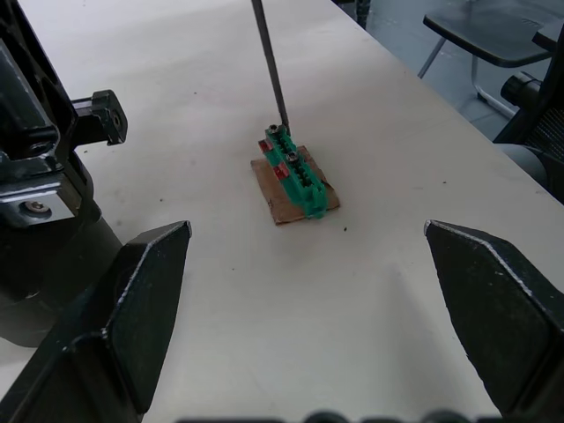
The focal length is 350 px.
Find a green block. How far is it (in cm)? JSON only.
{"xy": [304, 189], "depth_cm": 13.0}
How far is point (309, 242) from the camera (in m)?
0.133
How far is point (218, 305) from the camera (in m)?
0.119
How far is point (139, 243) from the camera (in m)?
0.078
